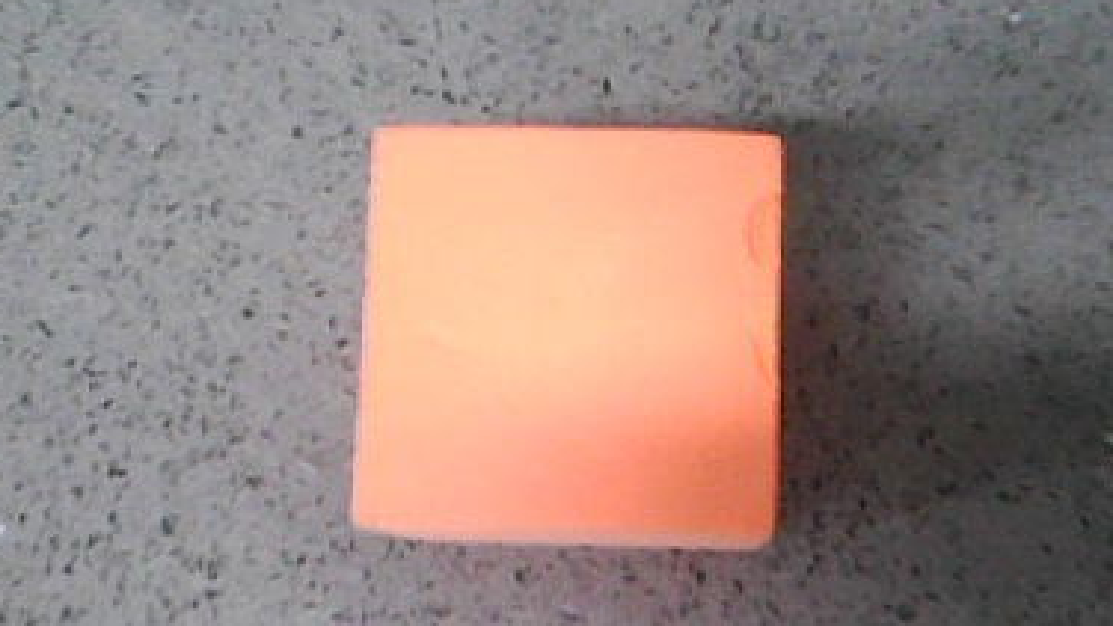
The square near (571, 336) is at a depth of 21.1 centimeters.
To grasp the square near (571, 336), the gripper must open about 6.0 centimeters.
